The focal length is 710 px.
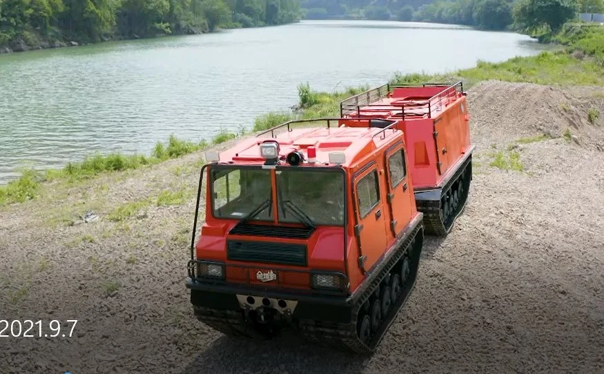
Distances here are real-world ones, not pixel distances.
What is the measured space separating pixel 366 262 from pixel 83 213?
8.34m

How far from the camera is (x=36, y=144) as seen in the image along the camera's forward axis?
86.6 feet

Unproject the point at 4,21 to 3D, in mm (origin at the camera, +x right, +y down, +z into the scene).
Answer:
(-31907, -17767, 75750)

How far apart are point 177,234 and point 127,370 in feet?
15.3

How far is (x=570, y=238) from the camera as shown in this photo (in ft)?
38.9

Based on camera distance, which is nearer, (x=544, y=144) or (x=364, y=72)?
(x=544, y=144)

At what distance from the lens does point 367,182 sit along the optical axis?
7.93 meters

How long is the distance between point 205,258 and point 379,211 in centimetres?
208

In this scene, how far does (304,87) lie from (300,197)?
27.9 metres

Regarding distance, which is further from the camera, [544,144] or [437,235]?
[544,144]

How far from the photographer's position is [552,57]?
42.8 meters

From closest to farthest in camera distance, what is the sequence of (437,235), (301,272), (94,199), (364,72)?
(301,272), (437,235), (94,199), (364,72)

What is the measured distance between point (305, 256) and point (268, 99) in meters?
30.9

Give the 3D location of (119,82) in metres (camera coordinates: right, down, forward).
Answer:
(-11.48, -6.54, 44.34)

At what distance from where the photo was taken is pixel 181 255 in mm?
11258

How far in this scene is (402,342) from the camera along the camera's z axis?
8156mm

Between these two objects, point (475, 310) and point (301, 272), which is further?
point (475, 310)

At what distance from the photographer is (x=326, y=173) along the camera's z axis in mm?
7363

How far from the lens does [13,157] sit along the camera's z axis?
24.3m

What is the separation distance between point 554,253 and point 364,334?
4686 mm

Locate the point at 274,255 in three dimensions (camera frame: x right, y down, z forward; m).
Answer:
(-0.28, 0.70, 7.26)

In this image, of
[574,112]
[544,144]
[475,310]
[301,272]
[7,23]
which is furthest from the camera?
[7,23]

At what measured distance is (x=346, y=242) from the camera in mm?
7137
